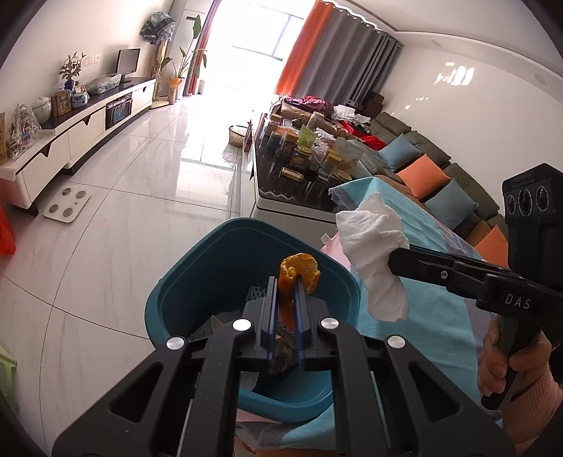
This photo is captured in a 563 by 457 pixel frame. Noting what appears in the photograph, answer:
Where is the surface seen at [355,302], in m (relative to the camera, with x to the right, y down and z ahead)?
(0.084, 0.090, 0.234)

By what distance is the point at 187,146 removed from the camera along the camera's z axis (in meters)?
1.64

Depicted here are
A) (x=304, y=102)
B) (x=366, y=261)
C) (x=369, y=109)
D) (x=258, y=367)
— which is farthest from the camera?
(x=369, y=109)

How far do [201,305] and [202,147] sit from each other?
1768mm

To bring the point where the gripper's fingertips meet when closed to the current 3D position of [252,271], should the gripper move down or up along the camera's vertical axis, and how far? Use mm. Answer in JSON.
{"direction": "down", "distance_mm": 29}

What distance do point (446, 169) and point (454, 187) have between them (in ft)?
1.21

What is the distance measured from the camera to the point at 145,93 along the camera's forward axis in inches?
65.19

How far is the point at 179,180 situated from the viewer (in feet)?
4.26

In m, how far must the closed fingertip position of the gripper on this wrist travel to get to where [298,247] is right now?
0.15

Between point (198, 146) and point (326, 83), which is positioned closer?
point (198, 146)

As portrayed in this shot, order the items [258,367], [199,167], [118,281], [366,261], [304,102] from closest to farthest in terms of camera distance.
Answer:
[258,367] < [366,261] < [118,281] < [199,167] < [304,102]

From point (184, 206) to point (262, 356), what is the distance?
1.24 meters

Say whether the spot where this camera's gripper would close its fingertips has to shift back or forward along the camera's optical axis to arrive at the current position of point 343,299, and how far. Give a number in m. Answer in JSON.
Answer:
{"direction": "forward", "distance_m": 0.127}

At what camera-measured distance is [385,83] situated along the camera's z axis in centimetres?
289.1

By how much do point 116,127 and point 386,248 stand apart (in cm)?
218.4

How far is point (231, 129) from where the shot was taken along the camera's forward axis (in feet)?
6.03

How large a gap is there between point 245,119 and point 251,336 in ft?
9.50

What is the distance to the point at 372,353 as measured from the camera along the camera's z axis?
0.211 feet

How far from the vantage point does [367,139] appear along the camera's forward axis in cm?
230.1

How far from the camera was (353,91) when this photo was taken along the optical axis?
3.00m

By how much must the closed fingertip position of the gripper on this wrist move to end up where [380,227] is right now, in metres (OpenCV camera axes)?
(0.072, -0.033, 0.019)

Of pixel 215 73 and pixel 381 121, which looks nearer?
pixel 381 121

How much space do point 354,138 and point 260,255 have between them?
7.811 feet

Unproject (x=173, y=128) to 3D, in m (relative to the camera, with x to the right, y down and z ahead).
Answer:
(-1.101, -0.969, 1.789)

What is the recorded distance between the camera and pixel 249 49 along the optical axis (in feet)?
9.18

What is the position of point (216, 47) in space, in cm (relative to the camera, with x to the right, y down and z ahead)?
(-115.6, -305.4, 261.9)

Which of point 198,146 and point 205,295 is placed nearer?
point 205,295
